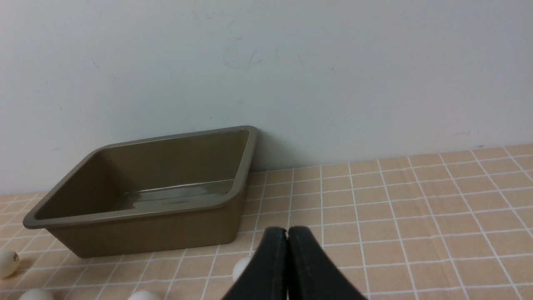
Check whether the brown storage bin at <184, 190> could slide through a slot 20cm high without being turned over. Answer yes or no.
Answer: yes
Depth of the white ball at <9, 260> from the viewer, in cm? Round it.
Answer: Close to 54cm.
